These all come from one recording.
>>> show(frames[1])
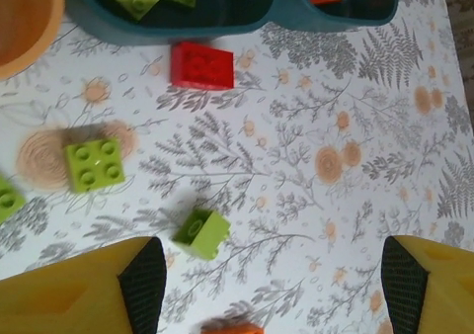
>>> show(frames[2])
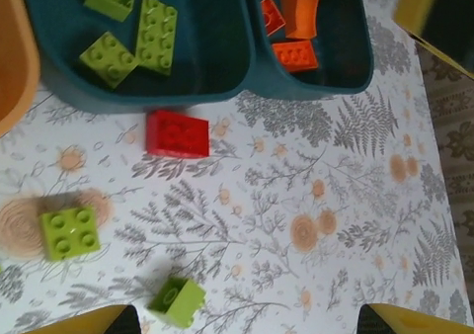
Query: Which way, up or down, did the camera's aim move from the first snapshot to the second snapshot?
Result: Up.
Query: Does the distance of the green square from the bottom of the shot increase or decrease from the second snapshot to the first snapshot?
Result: Increase.
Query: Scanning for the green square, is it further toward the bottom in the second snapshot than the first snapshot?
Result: Yes.
